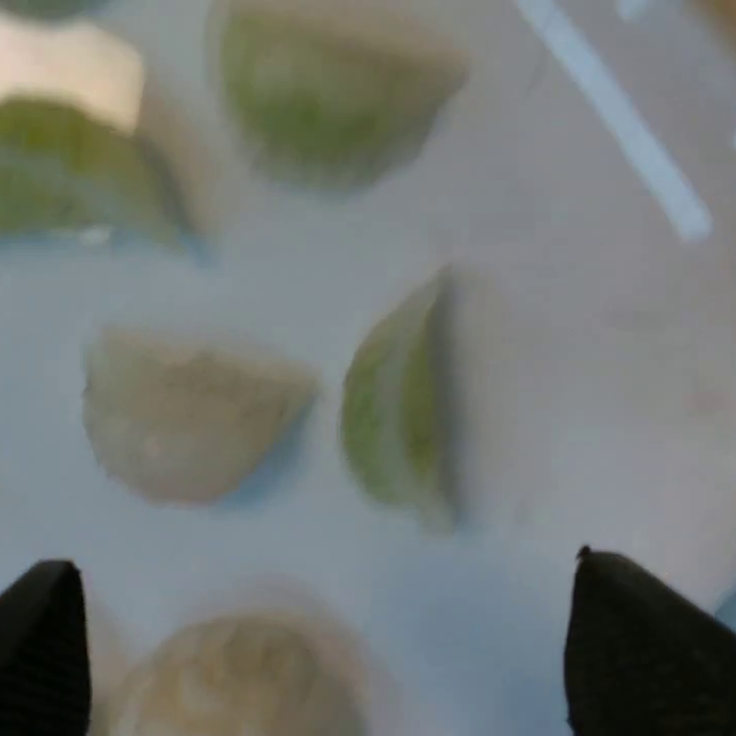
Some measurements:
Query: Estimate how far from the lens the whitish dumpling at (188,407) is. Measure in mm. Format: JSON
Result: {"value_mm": 189}
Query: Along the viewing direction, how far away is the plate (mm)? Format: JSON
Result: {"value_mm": 173}
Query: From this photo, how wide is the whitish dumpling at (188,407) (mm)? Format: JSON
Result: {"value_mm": 41}
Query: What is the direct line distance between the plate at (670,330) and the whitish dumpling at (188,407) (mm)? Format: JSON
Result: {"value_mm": 94}
